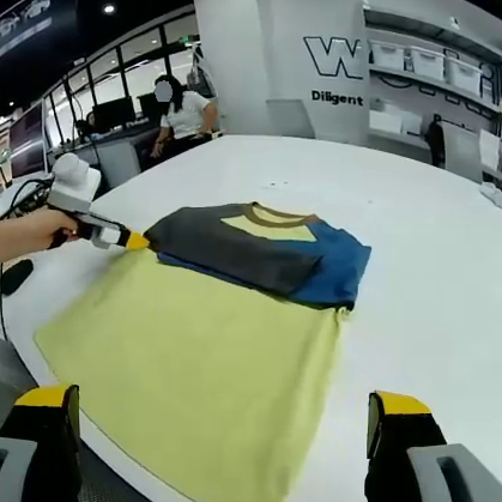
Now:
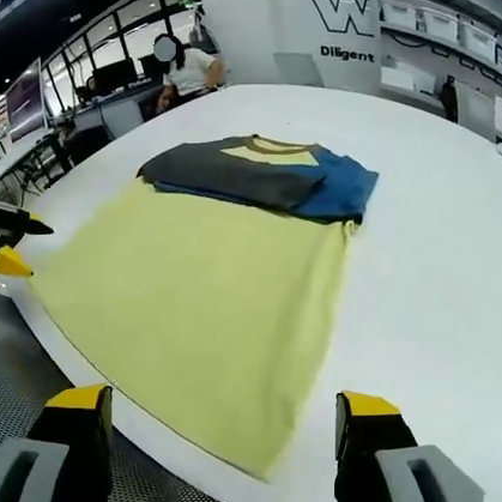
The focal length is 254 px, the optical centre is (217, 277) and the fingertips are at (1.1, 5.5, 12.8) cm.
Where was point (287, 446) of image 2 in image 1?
out of view
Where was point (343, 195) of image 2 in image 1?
[338, 278]
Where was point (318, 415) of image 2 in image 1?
[307, 482]
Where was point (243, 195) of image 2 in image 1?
[244, 277]
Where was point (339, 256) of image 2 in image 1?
[332, 345]
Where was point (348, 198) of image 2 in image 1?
[342, 281]
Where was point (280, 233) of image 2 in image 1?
[278, 320]
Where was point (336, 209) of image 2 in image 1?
[330, 294]
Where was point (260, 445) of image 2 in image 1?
out of view
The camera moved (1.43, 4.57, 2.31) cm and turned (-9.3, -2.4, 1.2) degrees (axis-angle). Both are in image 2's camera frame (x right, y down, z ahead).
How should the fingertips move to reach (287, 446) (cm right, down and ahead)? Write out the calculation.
Same point in image 1: out of view, so can't triangulate
Estimated depth: about 13.1 cm
Right of the camera: about 4.4 cm
Down from the camera: about 10.8 cm
Offset = (right, down, depth) - fingertips = (4.4, 10.8, 13.1) - (1.1, 5.5, 12.8) = (3.3, 5.3, 0.3) cm
Between the fingers? no
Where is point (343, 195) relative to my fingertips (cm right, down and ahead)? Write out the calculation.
Same point in image 1: (338, 278)
Lens distortion: too large to triangulate
Estimated depth: about 26.0 cm
Right of the camera: about 14.7 cm
Down from the camera: about -9.6 cm
Offset = (right, down, depth) - fingertips = (14.7, -9.6, 26.0) - (1.1, 5.5, 12.8) = (13.6, -15.1, 13.2) cm
Between the fingers? no
